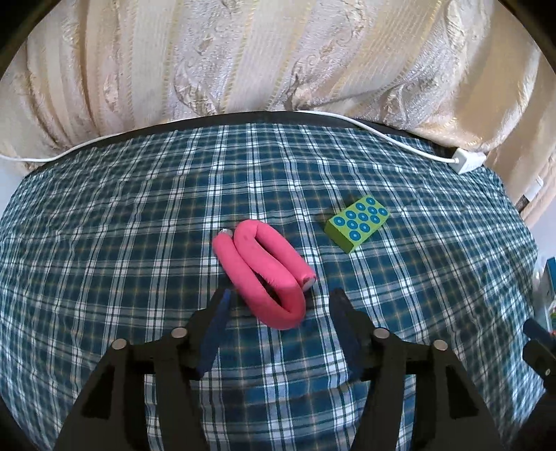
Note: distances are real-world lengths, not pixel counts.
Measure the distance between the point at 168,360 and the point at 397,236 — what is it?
0.197 meters

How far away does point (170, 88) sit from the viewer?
23.0 centimetres

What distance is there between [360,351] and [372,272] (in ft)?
0.327

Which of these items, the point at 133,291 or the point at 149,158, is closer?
the point at 133,291

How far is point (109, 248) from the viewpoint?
144mm

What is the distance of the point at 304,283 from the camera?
0.425ft

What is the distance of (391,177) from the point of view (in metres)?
0.234

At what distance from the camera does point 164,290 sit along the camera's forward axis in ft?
0.432

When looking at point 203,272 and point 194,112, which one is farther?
point 194,112

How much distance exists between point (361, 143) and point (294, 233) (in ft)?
0.668

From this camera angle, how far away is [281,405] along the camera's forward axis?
0.313 ft

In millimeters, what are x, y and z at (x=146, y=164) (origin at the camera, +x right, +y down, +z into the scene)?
(-160, -85, 213)

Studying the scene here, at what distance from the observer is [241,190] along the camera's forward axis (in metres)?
0.194

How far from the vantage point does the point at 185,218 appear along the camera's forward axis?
0.558 ft

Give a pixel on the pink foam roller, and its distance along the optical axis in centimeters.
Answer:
[263, 273], 12.8 centimeters

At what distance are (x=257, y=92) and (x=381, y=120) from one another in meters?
0.213

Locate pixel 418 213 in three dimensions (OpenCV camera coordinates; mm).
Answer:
(156, -24, 202)

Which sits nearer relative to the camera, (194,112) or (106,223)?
(106,223)
